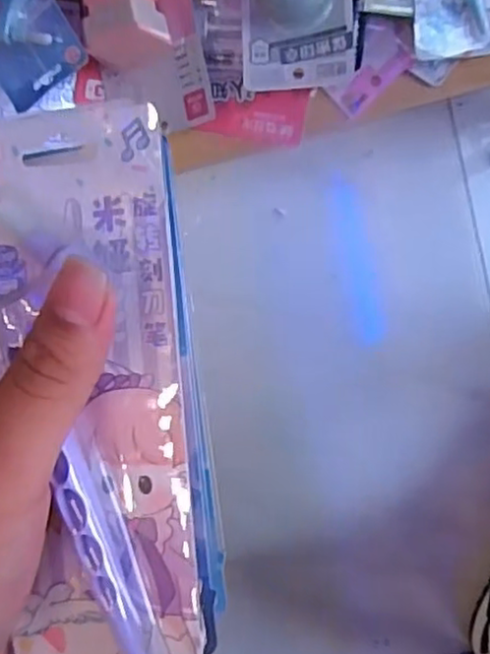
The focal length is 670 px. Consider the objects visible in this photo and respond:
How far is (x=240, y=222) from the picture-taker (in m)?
0.626

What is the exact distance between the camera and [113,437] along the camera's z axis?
0.672 feet

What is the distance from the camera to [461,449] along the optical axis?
0.635 meters

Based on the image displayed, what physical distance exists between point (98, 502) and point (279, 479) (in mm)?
438

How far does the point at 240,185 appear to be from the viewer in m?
0.621

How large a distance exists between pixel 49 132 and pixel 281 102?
1.058 ft

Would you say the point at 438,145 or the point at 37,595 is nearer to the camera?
the point at 37,595

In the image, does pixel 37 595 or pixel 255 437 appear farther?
pixel 255 437

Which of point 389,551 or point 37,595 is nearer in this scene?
point 37,595

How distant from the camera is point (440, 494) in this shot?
2.105 feet

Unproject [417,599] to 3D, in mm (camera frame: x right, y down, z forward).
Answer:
(168, 265, 651)

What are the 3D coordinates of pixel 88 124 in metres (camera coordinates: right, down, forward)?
(-0.047, -0.060, 0.201)

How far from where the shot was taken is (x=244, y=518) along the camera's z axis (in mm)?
617

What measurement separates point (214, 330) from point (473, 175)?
27.1cm

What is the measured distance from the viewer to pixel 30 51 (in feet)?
1.485

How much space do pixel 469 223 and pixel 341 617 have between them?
0.390 metres

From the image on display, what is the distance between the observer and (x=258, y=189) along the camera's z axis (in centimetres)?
62.3

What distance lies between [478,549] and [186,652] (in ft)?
1.706

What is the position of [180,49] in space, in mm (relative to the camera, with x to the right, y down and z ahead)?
(-45, -192, 470)

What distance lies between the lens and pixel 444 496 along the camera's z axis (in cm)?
64.3

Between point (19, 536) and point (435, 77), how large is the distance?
0.439 m
